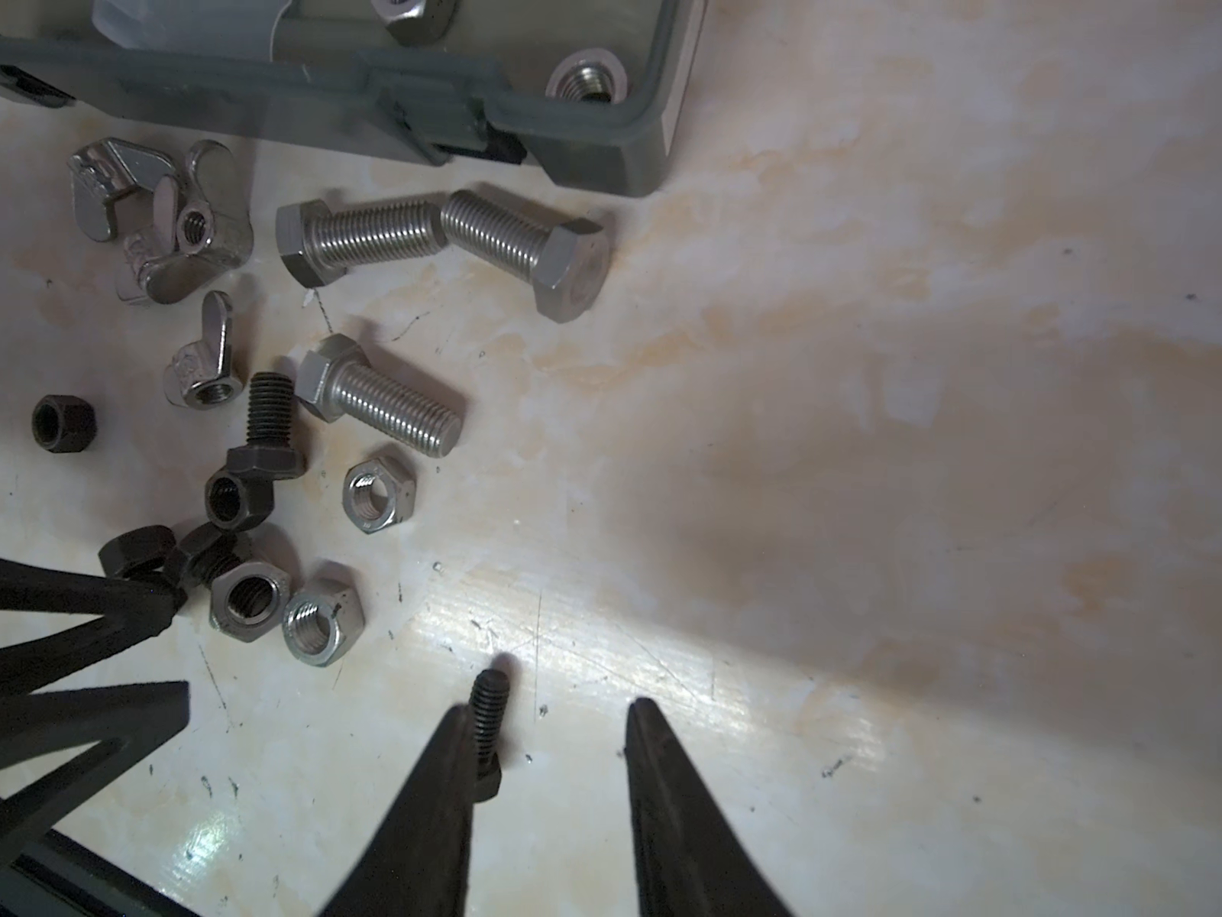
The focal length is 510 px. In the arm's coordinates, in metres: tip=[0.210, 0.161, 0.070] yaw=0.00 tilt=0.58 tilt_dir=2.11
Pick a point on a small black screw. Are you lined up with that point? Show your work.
Small black screw: at (491, 727)
Where the gripper would land: (625, 632)
Gap right in the picture ≈ -0.039 m
Gap up in the picture ≈ -0.029 m
Picture right, in the arm's axes = (cos(yaw), sin(yaw)) = (cos(0.00), sin(0.00)) = (1.000, 0.000)
Picture up, in the arm's axes = (-sin(yaw), cos(yaw)) = (0.000, 1.000)
Move = gap right * picture right + gap up * picture up = -0.039 * (1.000, 0.000) + (-0.029) * (0.000, 1.000) = (-0.039, -0.029) m
Goal = tip + move = (0.210, 0.161) + (-0.039, -0.029) = (0.171, 0.132) m
Length of the move = sqrt((-0.039)^2 + (-0.029)^2) = 0.049 m
Lined up (within 0.02 m)? 0.049 >= 0.02, so no
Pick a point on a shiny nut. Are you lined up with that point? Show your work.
Shiny nut: at (586, 78)
Where the gripper would land: (625, 632)
Gap right in the picture ≈ -0.008 m
Gap up in the picture ≈ 0.149 m
Picture right, in the arm's axes = (cos(yaw), sin(yaw)) = (cos(0.00), sin(0.00)) = (1.000, 0.000)
Picture up, in the arm's axes = (-sin(yaw), cos(yaw)) = (0.000, 1.000)
Move = gap right * picture right + gap up * picture up = -0.008 * (1.000, 0.000) + 0.149 * (0.000, 1.000) = (-0.008, 0.149) m
Goal = tip + move = (0.210, 0.161) + (-0.008, 0.149) = (0.202, 0.310) m
Length of the move = sqrt((-0.008)^2 + 0.149^2) = 0.149 m
Lined up (within 0.02 m)? 0.149 >= 0.02, so no
